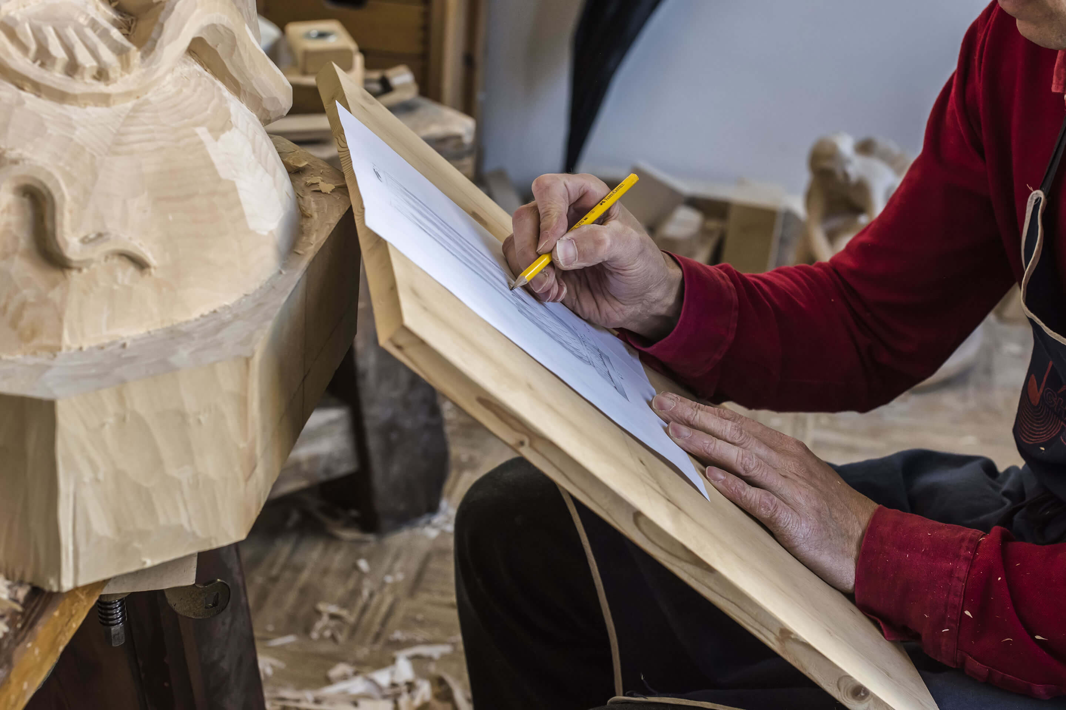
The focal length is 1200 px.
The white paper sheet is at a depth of 68.9 centimetres.
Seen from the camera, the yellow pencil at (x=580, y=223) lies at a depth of 82.0 centimetres.
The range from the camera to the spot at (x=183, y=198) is 64.9 centimetres.
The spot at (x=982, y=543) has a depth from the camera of 75.4 centimetres.
